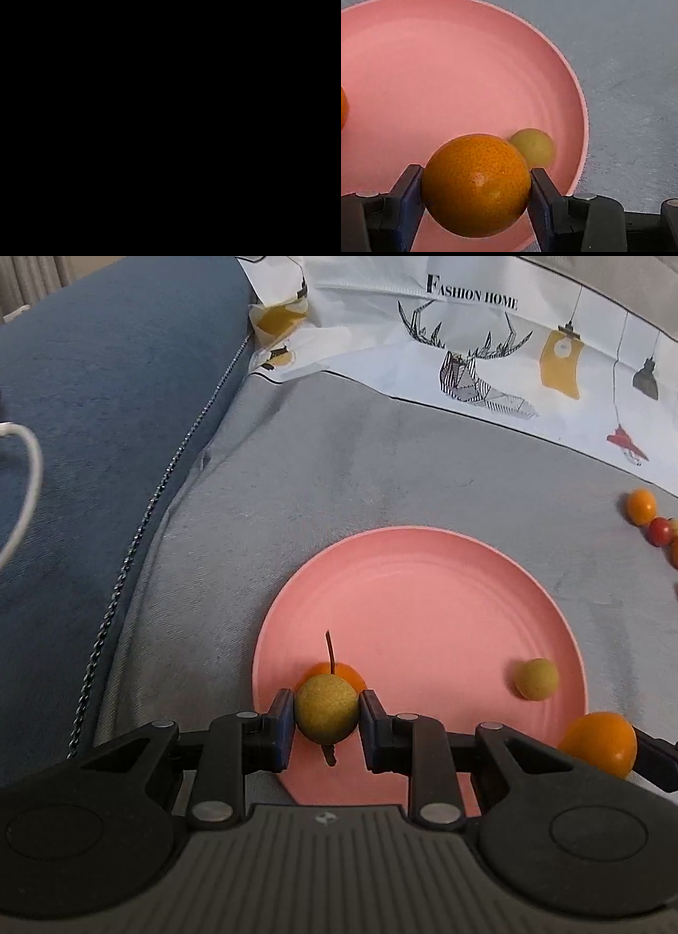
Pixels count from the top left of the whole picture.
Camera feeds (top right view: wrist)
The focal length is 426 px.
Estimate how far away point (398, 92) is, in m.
0.268
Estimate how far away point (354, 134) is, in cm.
24.9
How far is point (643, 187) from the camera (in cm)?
23.3
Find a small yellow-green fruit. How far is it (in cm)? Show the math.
Pixel: (536, 144)
Edge pixels: (522, 130), (551, 166)
Apparent size = sqrt((551 - 522)^2 + (166 - 130)^2) = 46 px
Actual size ≈ 2.6 cm
Depth = focal length * actual size / apparent size = 426 * 2.6 / 46 = 24.1 cm
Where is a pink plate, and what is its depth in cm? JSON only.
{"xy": [425, 44], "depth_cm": 28.9}
